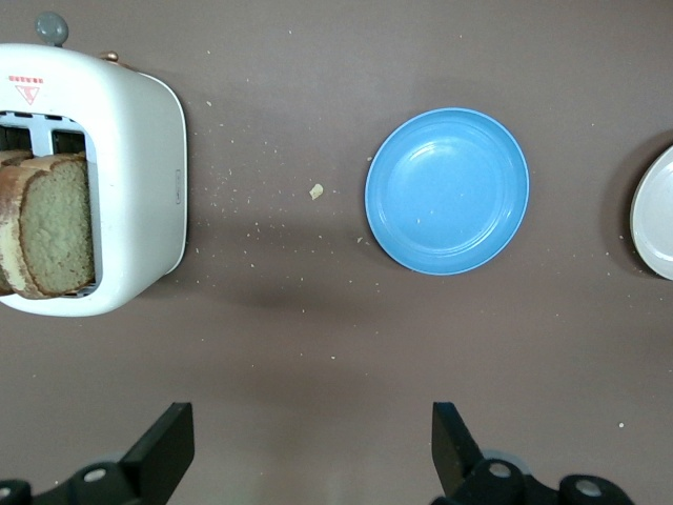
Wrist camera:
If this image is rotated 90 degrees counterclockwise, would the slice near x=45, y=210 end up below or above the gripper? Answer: Below.
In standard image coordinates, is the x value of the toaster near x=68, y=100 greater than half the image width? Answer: No.
